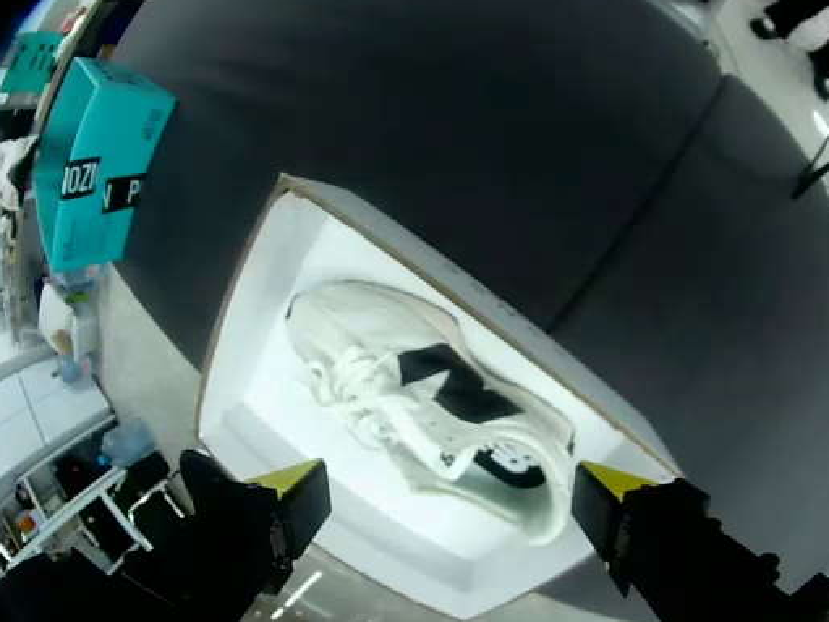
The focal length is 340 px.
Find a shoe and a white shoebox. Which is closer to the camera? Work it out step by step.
Shoe: pixel (392, 365), depth ≈ 24.8 cm
White shoebox: pixel (442, 551), depth ≈ 37.5 cm
Compare the depths: 24.8 < 37.5
Closer to the camera: shoe
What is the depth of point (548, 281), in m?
0.287
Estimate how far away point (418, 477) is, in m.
0.242
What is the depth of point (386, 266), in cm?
29.9
